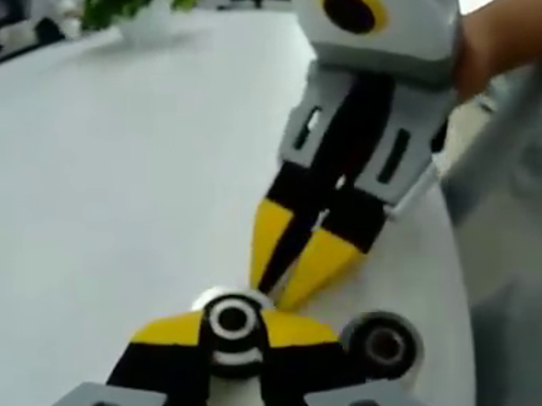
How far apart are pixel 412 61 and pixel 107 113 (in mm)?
341

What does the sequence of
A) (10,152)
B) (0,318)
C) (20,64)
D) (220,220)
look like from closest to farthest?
1. (0,318)
2. (220,220)
3. (10,152)
4. (20,64)

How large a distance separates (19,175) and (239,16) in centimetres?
130.1

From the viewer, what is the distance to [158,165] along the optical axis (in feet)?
0.807

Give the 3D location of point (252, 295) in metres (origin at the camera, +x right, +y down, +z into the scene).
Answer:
(-0.008, 0.042, 0.134)

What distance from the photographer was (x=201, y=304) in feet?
0.419

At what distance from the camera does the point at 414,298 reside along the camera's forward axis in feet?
0.528

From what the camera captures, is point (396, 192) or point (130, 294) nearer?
point (396, 192)

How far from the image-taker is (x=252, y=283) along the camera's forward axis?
14.4 centimetres

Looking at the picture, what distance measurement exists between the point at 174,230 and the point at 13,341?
124mm

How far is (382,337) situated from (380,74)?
4.85 inches

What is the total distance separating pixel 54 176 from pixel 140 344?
0.216 m

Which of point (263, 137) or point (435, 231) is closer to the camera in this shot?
point (435, 231)

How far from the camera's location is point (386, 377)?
0.353 ft

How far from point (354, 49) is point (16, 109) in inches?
19.49

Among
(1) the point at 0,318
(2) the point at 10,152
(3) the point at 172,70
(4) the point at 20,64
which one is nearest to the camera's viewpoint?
(1) the point at 0,318

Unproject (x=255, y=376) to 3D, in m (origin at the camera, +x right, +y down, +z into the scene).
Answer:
(-0.004, 0.078, 0.122)

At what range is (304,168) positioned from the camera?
0.146m

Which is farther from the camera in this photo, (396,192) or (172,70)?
(172,70)

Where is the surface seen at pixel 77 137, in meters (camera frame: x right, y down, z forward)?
(-0.206, -0.067, 0.276)

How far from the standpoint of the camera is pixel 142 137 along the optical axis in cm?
28.0

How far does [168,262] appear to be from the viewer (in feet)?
0.557

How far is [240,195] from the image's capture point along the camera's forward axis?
22.2 centimetres
